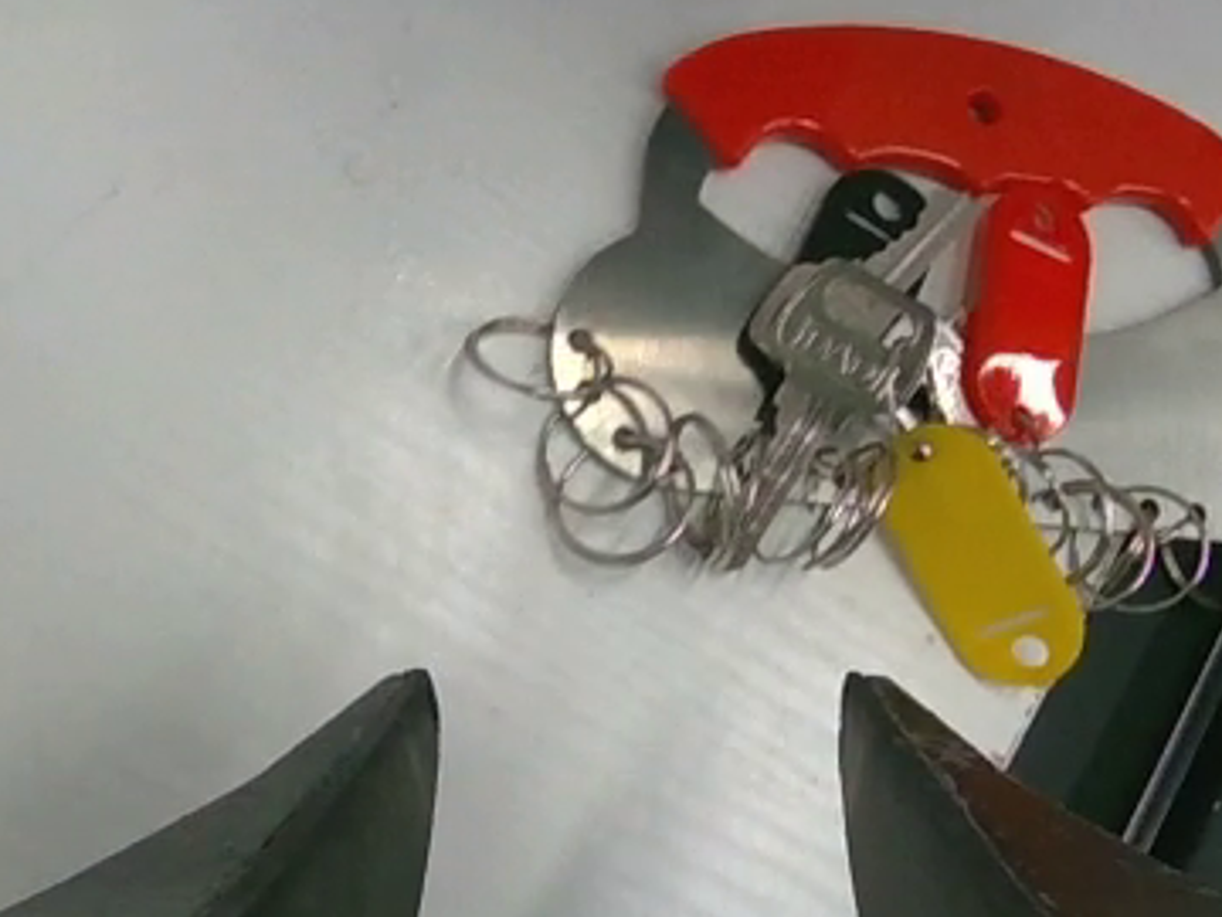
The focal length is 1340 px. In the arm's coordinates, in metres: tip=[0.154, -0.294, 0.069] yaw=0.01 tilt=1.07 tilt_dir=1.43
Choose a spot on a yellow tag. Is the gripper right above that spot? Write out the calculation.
Yellow tag: at (969, 545)
Spot straight below the gripper: (538, 724)
Offset right in the picture ≈ 0.068 m
Offset up in the picture ≈ 0.029 m
Picture right, in the arm's axes = (cos(yaw), sin(yaw)) = (cos(0.01), sin(0.01)) = (1.000, 0.010)
Picture up, in the arm's axes = (-sin(yaw), cos(yaw)) = (-0.010, 1.000)
Move = offset right × picture right + offset up × picture up = 0.068 × (1.000, 0.010) + 0.029 × (-0.010, 1.000) = (0.068, 0.030) m
Target = tip + move = (0.154, -0.294) + (0.068, 0.030) = (0.222, -0.264) m
Length of the move = √(0.068² + 0.030²) = 0.074 m
Lined up (within 0.02 m)? 0.074 ≥ 0.02, so no
